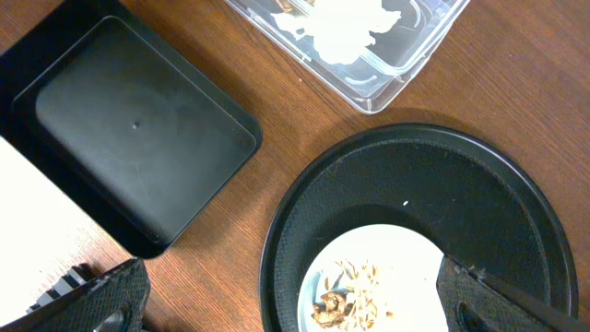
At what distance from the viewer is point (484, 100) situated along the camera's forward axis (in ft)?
1.28

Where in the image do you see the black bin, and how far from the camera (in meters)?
(129, 129), 0.349 meters

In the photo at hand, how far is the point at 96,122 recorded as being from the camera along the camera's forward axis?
0.35 m

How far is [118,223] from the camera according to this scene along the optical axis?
328mm

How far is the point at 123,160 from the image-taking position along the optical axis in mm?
344

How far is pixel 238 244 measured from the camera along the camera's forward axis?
1.126 feet

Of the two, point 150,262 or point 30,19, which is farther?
point 30,19

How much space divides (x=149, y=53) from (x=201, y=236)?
0.23m

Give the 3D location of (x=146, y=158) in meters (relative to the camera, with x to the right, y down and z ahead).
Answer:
(-0.174, -0.010, 0.346)

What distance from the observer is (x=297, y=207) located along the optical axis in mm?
350

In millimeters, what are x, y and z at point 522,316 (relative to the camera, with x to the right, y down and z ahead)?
(47, 31, 61)

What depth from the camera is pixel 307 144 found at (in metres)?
0.36

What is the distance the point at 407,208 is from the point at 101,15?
17.23 inches

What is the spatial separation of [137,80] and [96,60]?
56 mm

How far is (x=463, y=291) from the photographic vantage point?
0.08m

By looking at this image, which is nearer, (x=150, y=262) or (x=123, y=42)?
(x=150, y=262)

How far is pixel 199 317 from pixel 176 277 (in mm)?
52
